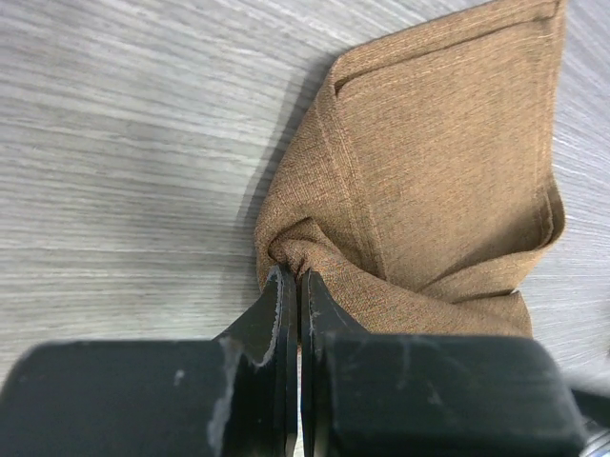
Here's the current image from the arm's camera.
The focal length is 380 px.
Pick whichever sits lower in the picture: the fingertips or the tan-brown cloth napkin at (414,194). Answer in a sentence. In the picture, the fingertips appear lower than the tan-brown cloth napkin at (414,194).
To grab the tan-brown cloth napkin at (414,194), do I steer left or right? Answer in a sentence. To line up with the tan-brown cloth napkin at (414,194), the gripper must shift right.
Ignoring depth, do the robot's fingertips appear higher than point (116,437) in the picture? Yes.
